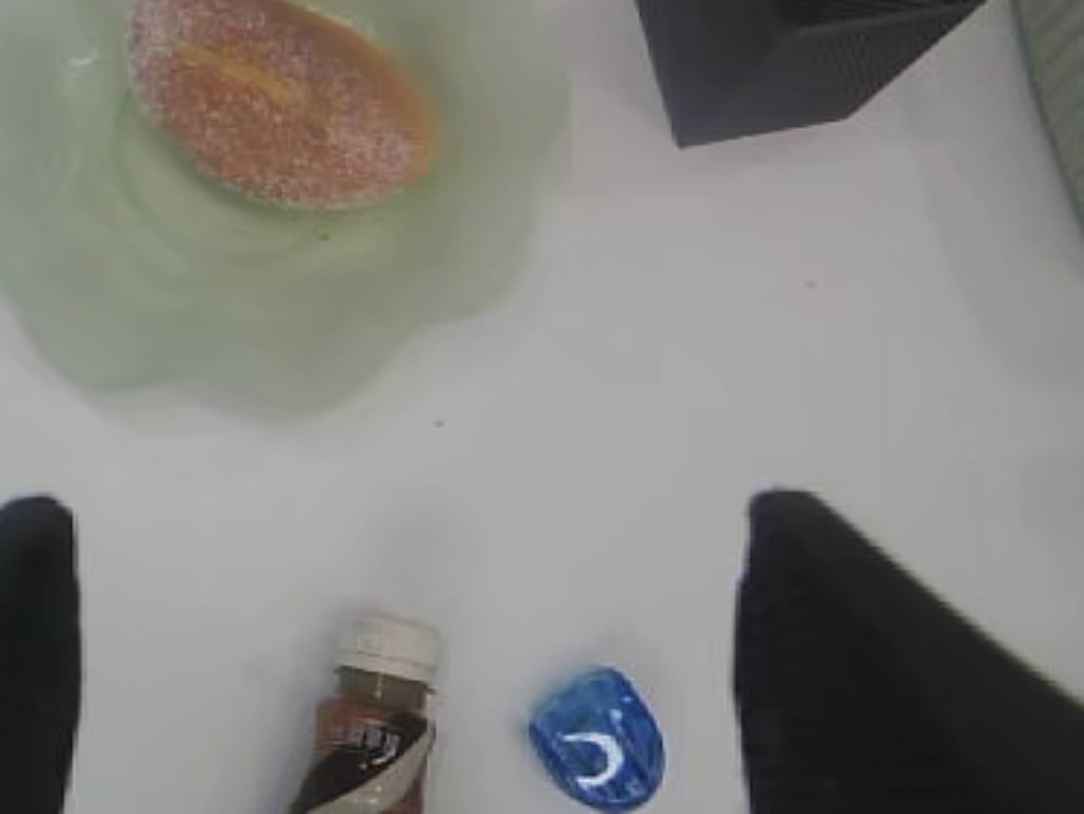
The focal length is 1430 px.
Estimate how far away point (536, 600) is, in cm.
48.8
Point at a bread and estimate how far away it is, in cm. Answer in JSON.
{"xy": [280, 106], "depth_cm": 46.6}
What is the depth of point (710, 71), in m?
0.50
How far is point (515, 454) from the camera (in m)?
0.50
